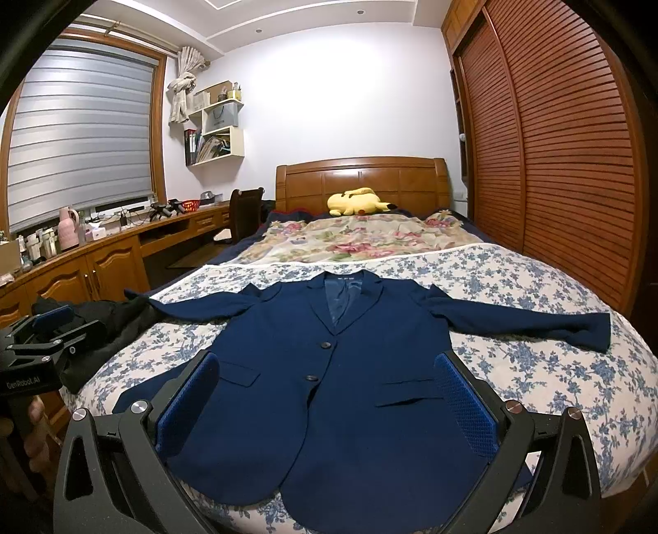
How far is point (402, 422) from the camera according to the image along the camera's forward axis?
0.690ft

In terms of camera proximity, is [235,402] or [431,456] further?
[235,402]

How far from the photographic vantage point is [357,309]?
0.464 metres

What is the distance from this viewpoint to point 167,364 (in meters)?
0.325

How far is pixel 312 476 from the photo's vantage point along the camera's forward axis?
16.0 centimetres

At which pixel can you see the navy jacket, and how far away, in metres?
(329, 394), 0.261 metres

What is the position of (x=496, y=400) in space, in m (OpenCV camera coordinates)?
(0.057, 0.041, 0.064)

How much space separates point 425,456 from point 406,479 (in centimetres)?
2.8

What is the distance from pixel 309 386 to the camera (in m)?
0.274

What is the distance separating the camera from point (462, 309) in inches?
15.80

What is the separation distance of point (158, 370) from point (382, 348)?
336 millimetres

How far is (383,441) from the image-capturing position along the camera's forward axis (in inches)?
7.51

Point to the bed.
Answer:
[554, 369]

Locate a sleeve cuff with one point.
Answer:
[592, 330]

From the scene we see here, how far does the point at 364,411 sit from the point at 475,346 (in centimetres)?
19.8

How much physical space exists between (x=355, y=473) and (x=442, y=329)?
266mm

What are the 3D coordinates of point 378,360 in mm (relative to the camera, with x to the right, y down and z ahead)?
(66, 106, 312)

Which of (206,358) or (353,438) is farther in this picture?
(353,438)

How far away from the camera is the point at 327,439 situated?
20.0cm

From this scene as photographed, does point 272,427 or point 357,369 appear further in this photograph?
point 357,369
